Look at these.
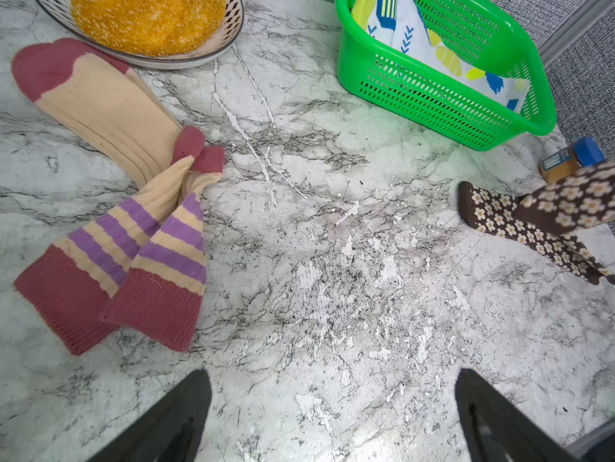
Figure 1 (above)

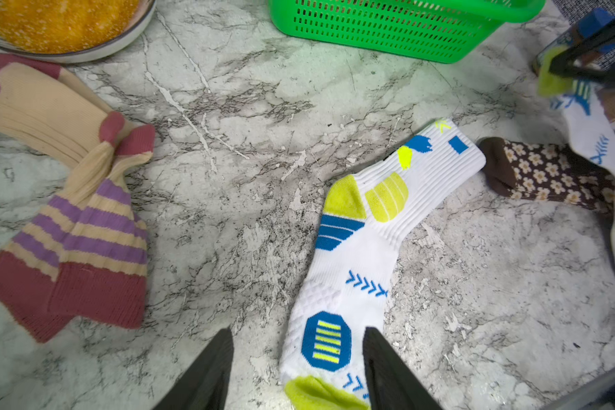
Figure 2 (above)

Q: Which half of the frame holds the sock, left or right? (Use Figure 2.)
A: Left
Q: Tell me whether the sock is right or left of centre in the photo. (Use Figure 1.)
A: Right
